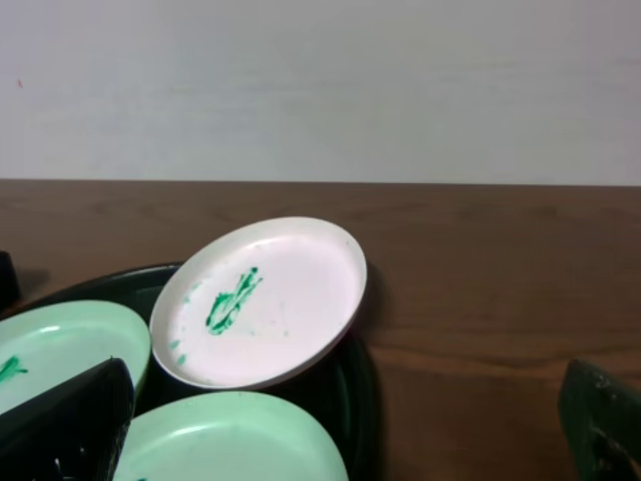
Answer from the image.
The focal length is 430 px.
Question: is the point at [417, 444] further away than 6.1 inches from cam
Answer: yep

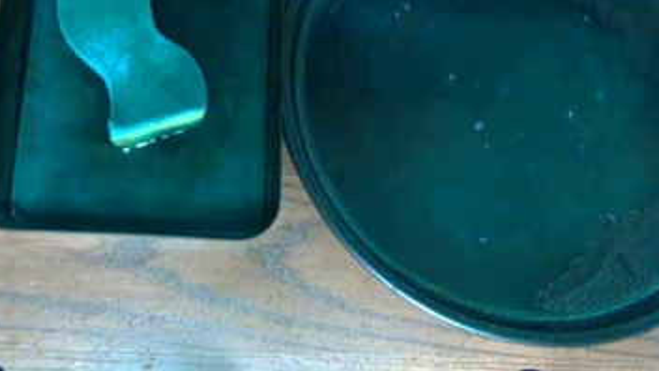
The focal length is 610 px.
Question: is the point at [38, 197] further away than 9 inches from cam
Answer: yep

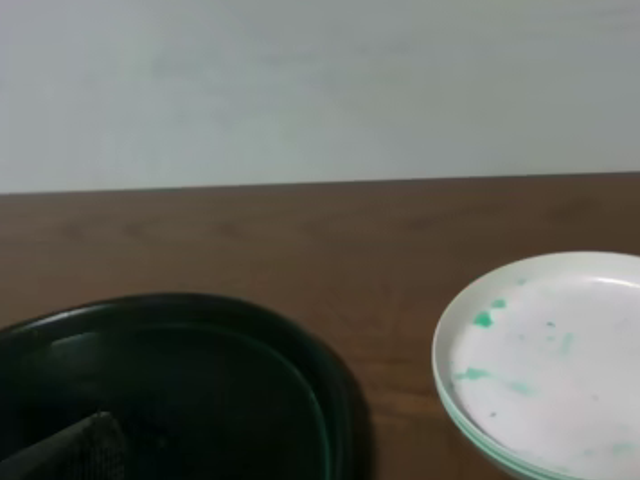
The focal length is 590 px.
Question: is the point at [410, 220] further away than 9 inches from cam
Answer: yep

